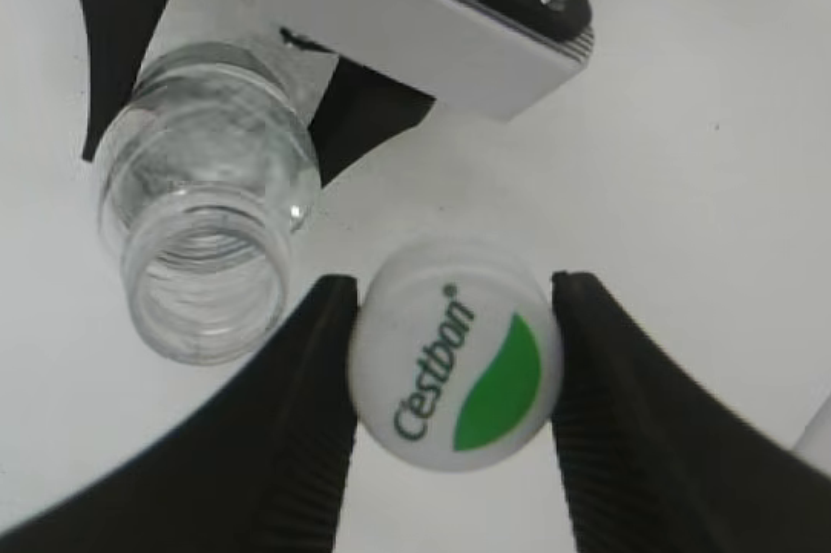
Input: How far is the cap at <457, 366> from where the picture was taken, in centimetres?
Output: 9.9 cm.
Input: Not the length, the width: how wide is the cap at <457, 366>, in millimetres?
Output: 28 mm.
